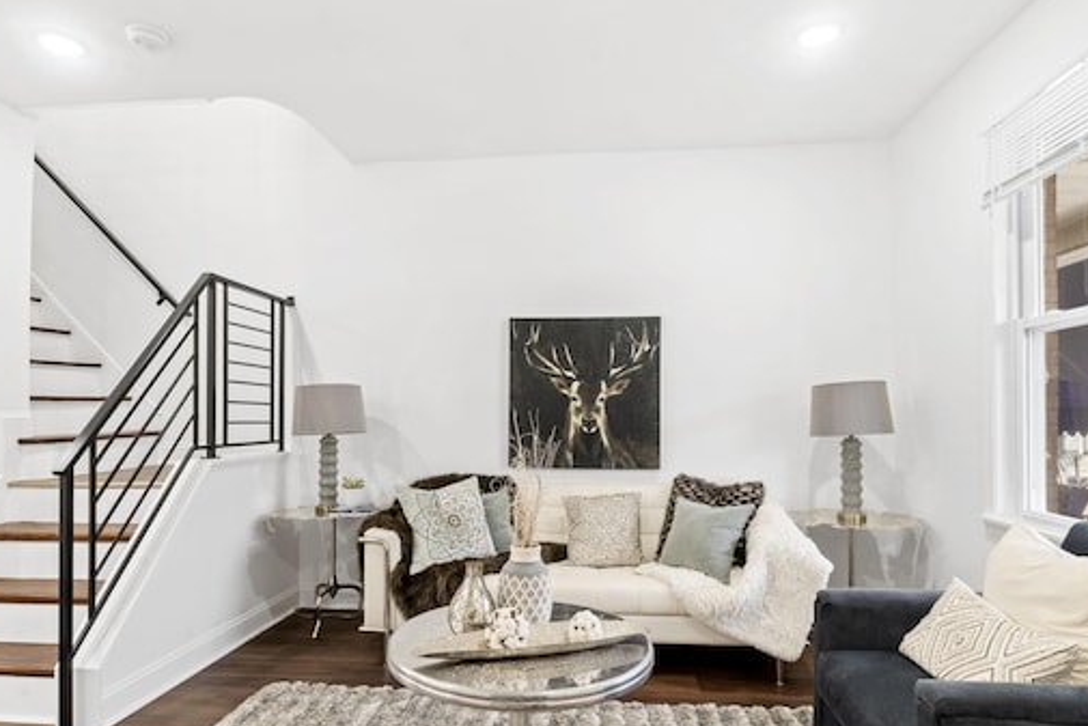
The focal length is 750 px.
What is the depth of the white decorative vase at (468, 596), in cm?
235.7
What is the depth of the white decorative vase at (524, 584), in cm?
239.1
